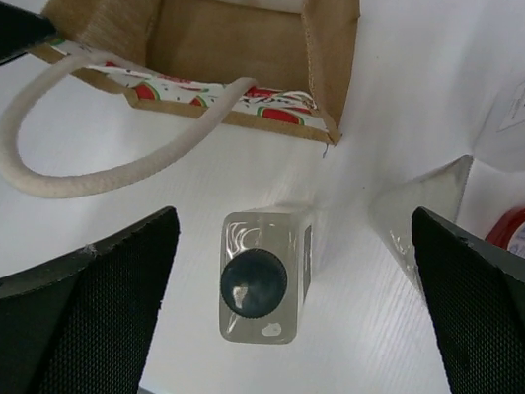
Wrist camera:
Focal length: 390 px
Operator: Point to a dark cap.
Robot: (262, 278)
